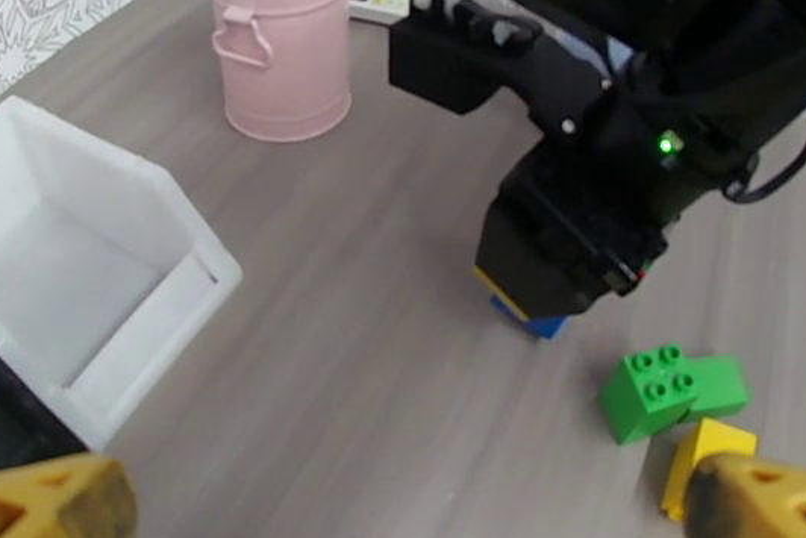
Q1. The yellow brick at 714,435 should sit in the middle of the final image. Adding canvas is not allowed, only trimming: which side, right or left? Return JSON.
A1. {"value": "left"}

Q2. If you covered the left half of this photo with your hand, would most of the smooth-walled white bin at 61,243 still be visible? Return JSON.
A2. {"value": "no"}

